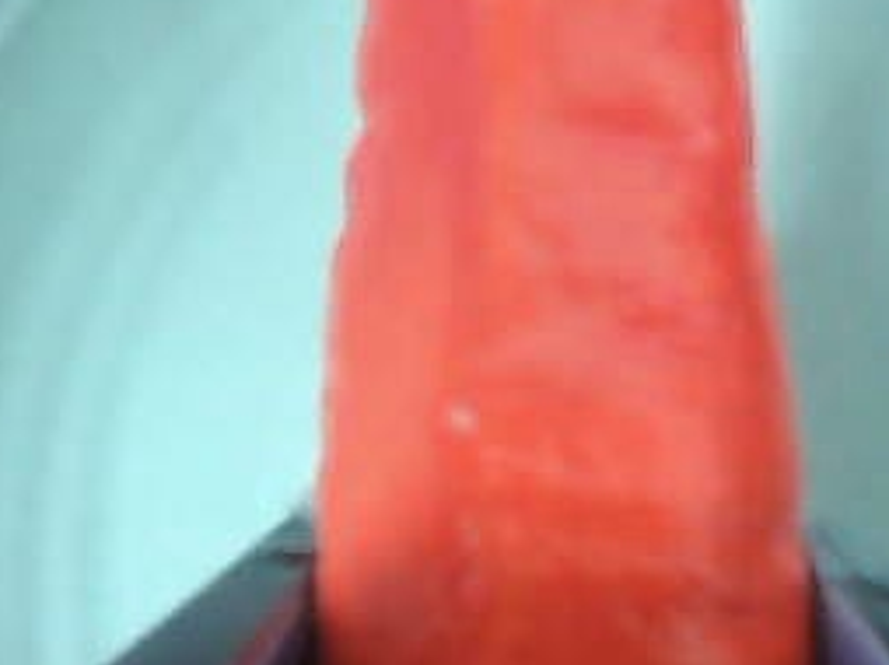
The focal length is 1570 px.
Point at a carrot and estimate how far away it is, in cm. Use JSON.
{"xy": [561, 561], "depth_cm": 9.9}
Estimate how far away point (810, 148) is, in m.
0.19
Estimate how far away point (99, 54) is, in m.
0.23
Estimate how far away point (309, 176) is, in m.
0.21
